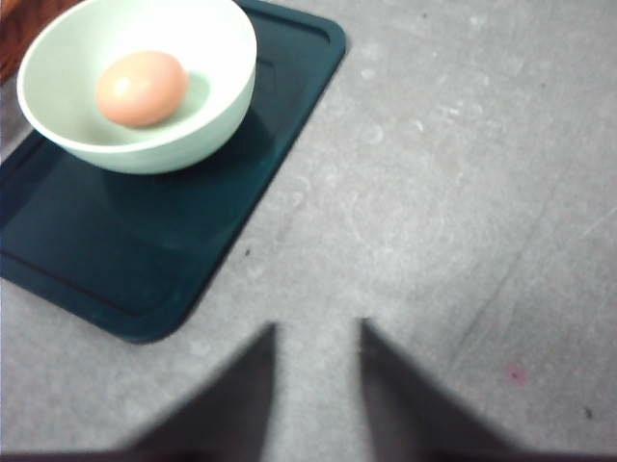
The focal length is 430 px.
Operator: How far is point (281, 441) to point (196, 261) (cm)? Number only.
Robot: 10.6
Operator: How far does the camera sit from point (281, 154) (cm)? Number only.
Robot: 28.2
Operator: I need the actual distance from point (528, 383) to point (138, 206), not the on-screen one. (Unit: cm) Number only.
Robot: 24.1
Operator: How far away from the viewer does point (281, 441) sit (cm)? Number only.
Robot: 21.2
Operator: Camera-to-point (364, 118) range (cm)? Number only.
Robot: 30.2
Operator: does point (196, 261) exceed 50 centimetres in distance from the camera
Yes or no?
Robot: No
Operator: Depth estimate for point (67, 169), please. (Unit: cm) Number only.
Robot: 28.3
